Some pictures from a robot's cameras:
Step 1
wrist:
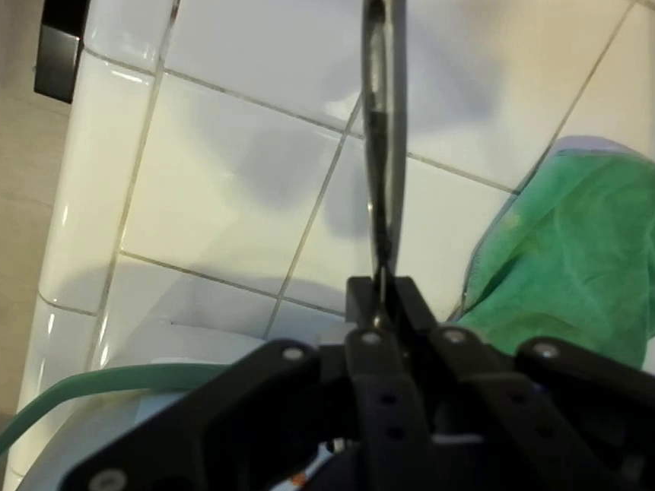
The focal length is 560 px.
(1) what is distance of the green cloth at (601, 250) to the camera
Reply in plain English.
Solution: In this image, the depth of the green cloth at (601, 250) is roughly 347 mm.
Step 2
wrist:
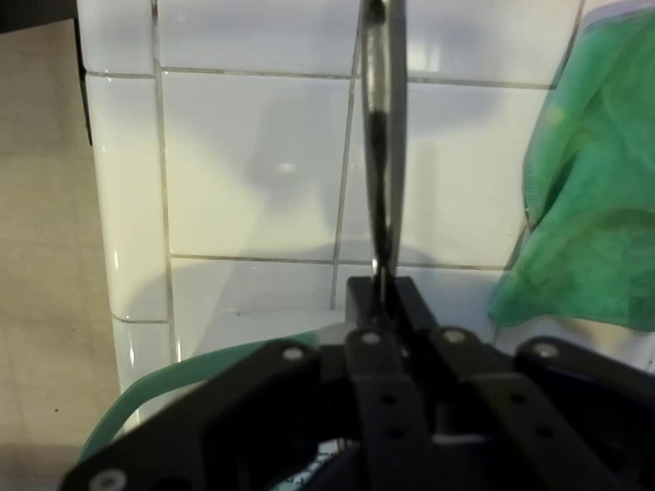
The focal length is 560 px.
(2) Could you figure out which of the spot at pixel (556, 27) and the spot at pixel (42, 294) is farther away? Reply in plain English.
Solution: Seen from the camera, of the spot at pixel (556, 27) and the spot at pixel (42, 294) the further one is the spot at pixel (42, 294).
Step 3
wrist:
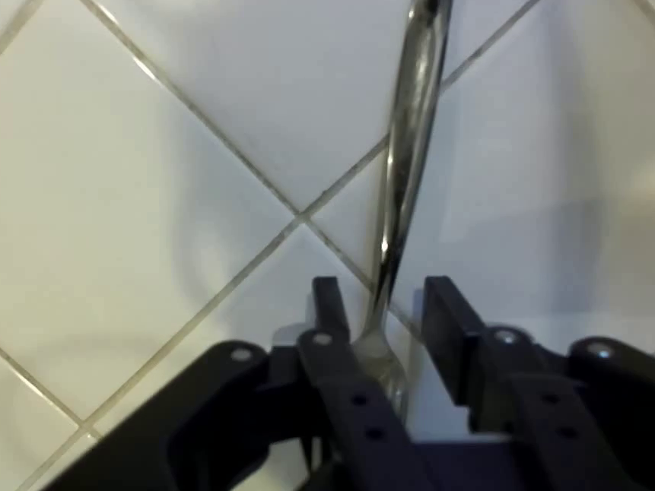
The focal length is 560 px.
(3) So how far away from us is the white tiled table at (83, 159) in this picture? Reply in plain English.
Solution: The white tiled table at (83, 159) lies at roughly 174 mm from the camera.
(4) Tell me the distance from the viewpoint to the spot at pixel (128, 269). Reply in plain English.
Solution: In camera coordinates, the spot at pixel (128, 269) has a depth of 182 mm.
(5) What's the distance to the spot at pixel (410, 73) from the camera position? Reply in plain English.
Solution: From the lens, the spot at pixel (410, 73) is about 166 mm away.
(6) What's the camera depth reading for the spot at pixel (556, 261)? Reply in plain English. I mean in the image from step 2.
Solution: From the lens, the spot at pixel (556, 261) is about 342 mm away.
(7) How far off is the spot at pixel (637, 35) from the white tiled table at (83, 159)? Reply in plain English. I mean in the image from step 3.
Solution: distance from the white tiled table at (83, 159) to the spot at pixel (637, 35) is roughly 168 mm
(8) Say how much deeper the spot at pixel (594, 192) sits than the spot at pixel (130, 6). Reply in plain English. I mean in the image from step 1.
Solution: Relative to the spot at pixel (130, 6), the spot at pixel (594, 192) is further back by 61 mm.
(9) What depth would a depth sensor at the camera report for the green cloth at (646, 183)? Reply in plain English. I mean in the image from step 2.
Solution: As far as I can tell, the green cloth at (646, 183) is 322 mm from the camera.
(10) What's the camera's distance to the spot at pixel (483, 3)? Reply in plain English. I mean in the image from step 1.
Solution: From the lens, the spot at pixel (483, 3) is about 288 mm away.
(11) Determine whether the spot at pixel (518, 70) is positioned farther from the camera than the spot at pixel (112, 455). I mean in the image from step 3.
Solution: yes
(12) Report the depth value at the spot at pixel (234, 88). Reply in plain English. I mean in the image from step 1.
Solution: Measured from the camera, the spot at pixel (234, 88) is 293 mm away.
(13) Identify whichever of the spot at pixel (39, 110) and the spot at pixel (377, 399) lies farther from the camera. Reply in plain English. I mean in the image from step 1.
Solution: Seen from the camera, of the spot at pixel (39, 110) and the spot at pixel (377, 399) the further one is the spot at pixel (39, 110).
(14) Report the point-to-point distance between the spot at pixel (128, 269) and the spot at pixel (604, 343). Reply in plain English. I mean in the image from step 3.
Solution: Straight-line distance, the spot at pixel (128, 269) to the spot at pixel (604, 343): 139 mm.
